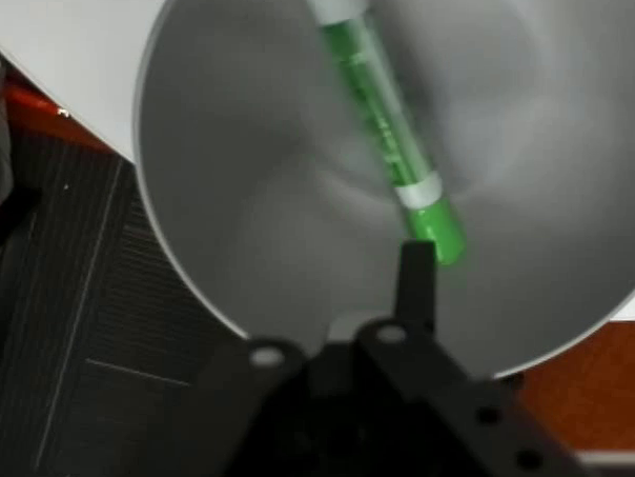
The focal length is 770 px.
<question>At which pixel can you see the marker, and how far away, in centimeters?</question>
<answer>380,106, 26 cm</answer>
<question>The bowl seen at 600,79 or pixel 75,212, which one's closer? Tell me briefly.</question>
<answer>The bowl seen at 600,79, by the look of it.</answer>
<question>Find which of pixel 614,377 and pixel 494,22 lies farther from the camera. Tell me briefly.</question>
<answer>That's pixel 614,377.</answer>
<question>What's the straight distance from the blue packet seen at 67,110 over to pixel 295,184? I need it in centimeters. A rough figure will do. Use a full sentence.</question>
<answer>I can't tell, because I don't see any blue packet.</answer>
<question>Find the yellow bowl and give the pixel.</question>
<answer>This photo doesn't show any yellow bowl.</answer>
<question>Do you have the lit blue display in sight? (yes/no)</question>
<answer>No</answer>
